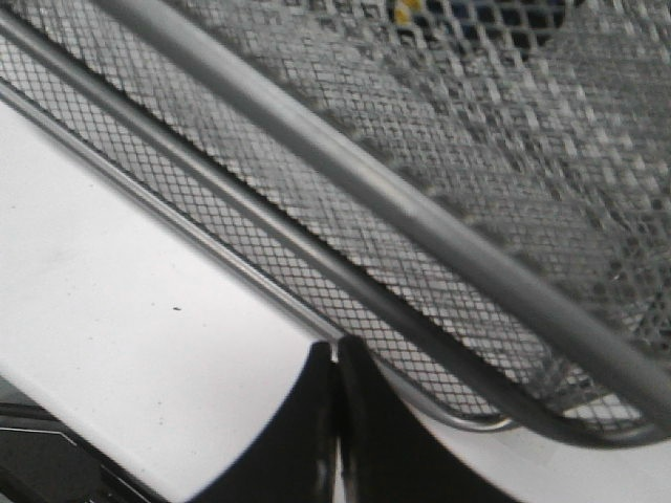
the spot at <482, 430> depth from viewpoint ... 17 centimeters
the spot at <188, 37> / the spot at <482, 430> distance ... 15 centimeters
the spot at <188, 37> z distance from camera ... 13 centimeters
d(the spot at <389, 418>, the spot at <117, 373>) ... 16 centimeters
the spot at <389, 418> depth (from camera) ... 8 centimeters
